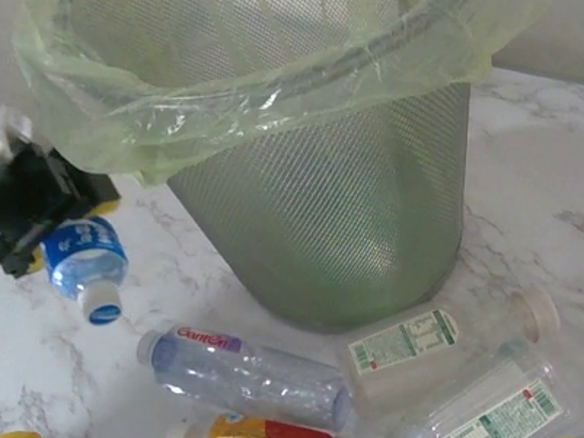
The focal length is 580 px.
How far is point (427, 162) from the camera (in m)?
0.345
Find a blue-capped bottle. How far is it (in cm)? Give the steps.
Pixel: (83, 255)
Edges: (68, 222), (110, 321)
Size in pixels = sqrt((110 - 68)**2 + (321 - 222)**2) = 108 px
Actual size ~ 8.5 cm
Depth = focal length * actual size / size in pixels = 580 * 8.5 / 108 = 45.6 cm
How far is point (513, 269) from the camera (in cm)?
48.6
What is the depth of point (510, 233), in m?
0.506
